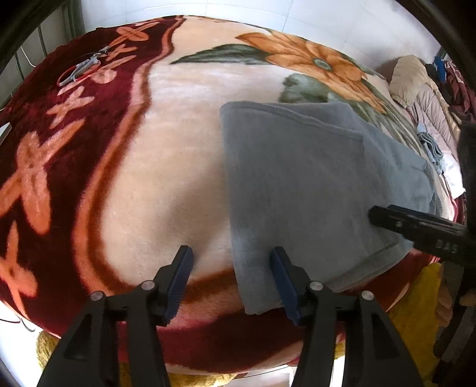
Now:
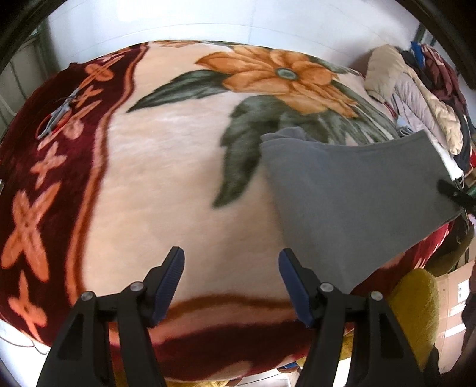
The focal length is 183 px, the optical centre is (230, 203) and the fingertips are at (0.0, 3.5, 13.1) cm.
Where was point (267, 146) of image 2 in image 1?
[327, 110]
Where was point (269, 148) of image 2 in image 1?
[330, 112]
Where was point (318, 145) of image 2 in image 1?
[368, 122]
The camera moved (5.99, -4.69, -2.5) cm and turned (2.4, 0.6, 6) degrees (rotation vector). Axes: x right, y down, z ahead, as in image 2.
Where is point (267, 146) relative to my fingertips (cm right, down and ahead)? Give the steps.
In image 1: (327, 110)
Lens distortion: too large to triangulate
Depth by eye: about 20.7 cm
Right of the camera: about 4.4 cm
Down from the camera: about -6.8 cm
From the fingertips = (right, down, depth) - fingertips = (4.4, -6.8, 20.7) - (0.0, 3.5, 13.1) = (4.4, -10.3, 7.6) cm
Between the fingers? no
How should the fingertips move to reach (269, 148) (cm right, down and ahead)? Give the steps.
In image 1: (330, 112)
Lens distortion: too large to triangulate
Depth by eye: about 20.6 cm
Right of the camera: about 4.6 cm
Down from the camera: about -6.6 cm
From the fingertips = (right, down, depth) - fingertips = (4.6, -6.6, 20.6) - (0.0, 3.5, 13.1) = (4.6, -10.1, 7.5) cm
Between the fingers? no
